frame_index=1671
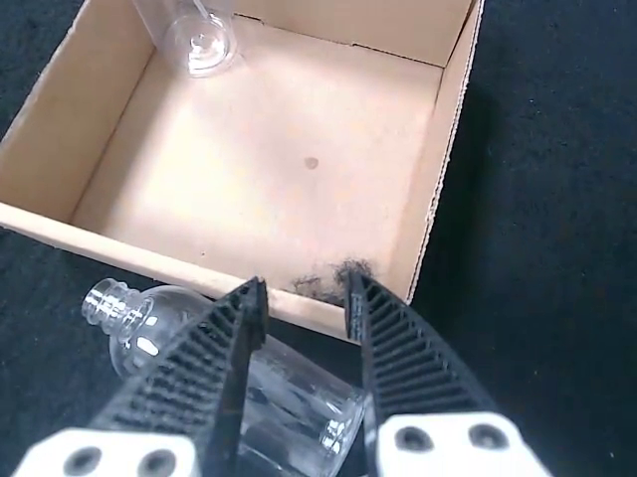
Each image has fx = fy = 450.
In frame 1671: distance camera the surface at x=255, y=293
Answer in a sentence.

The surface at x=255, y=293 appears at a camera distance of 12.4 cm.

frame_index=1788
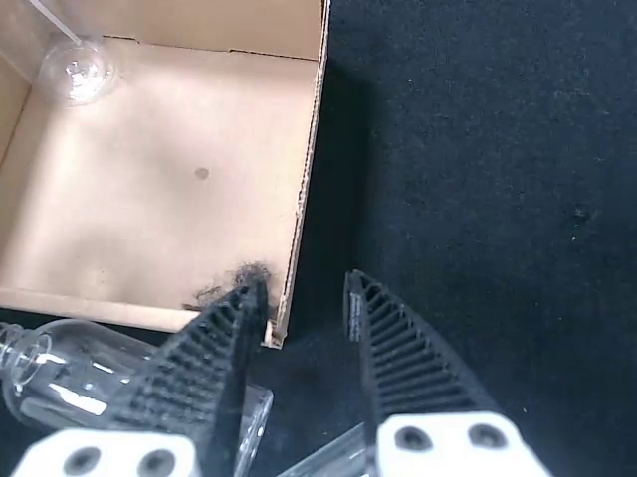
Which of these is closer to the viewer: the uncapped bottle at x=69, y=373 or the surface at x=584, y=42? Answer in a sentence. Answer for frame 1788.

In the comparison between the uncapped bottle at x=69, y=373 and the surface at x=584, y=42, the closer to the camera is the uncapped bottle at x=69, y=373.

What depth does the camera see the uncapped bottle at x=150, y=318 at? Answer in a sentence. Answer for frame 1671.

The uncapped bottle at x=150, y=318 appears at a camera distance of 17.0 cm.

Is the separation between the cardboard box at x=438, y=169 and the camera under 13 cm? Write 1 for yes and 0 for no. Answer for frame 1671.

0

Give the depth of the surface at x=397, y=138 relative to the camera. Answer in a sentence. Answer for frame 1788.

By my estimate, the surface at x=397, y=138 is 22.3 cm from the camera.

